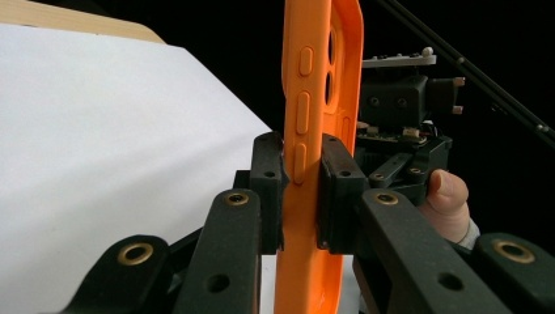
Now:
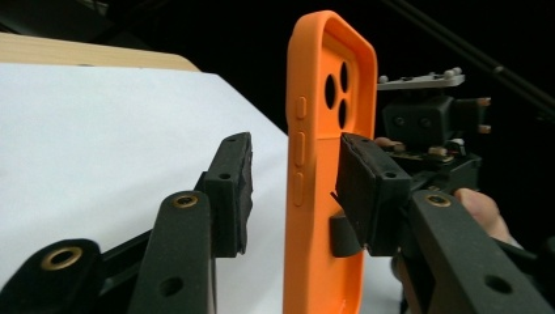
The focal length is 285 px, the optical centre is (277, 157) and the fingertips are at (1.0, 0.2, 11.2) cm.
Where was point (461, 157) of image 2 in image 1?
[434, 139]
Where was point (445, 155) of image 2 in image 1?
[419, 136]
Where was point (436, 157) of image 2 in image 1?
[411, 139]
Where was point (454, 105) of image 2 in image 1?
[429, 85]
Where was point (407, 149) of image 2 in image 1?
[380, 132]
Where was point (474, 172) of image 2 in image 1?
[446, 153]
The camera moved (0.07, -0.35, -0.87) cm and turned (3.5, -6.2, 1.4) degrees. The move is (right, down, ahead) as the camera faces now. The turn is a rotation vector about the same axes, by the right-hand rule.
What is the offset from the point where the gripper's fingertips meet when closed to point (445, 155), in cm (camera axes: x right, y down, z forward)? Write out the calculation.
In image 1: (419, 136)
Lens distortion: small, but there's too little parallax to triangulate reliably
Estimated depth: about 19.7 cm
Right of the camera = (x - centre x) * depth / focal length = (445 - 277) * 19.7 / 285 = 11.6 cm
Down from the camera = (y - centre y) * depth / focal length = (155 - 157) * 19.7 / 285 = -0.1 cm
Offset = (right, down, depth) - fingertips = (11.6, -0.1, 19.7) - (1.0, 0.2, 11.2) = (10.6, -0.3, 8.5) cm
Between the fingers? no
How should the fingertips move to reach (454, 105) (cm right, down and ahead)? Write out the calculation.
In image 1: (429, 85)
Lens distortion: small, but there's too little parallax to triangulate reliably
Estimated depth: about 18.8 cm
Right of the camera = (x - centre x) * depth / focal length = (454 - 277) * 18.8 / 285 = 11.7 cm
Down from the camera = (y - centre y) * depth / focal length = (105 - 157) * 18.8 / 285 = -3.4 cm
Offset = (right, down, depth) - fingertips = (11.7, -3.4, 18.8) - (1.0, 0.2, 11.2) = (10.7, -3.6, 7.6) cm
Between the fingers? no
